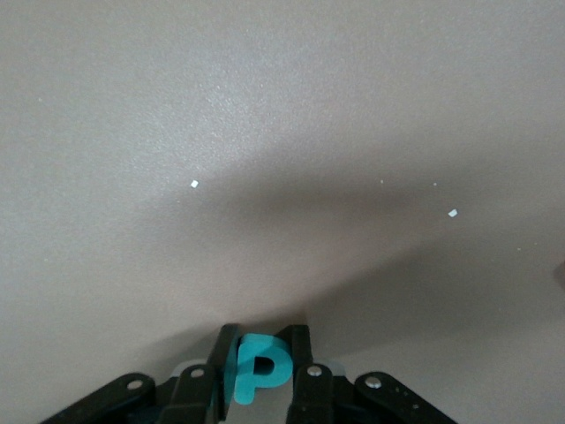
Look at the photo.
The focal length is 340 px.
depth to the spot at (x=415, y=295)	0.153 meters
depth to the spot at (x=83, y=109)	0.141 meters
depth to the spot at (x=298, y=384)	0.110 meters
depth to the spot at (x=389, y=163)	0.145 meters
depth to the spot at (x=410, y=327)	0.156 meters
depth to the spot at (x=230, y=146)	0.143 meters
